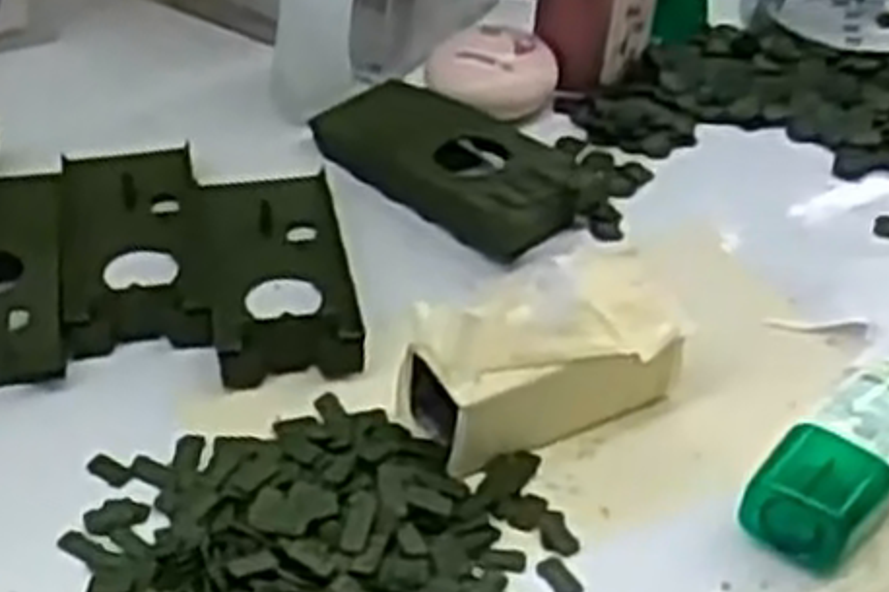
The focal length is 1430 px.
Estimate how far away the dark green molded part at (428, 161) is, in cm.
51.5
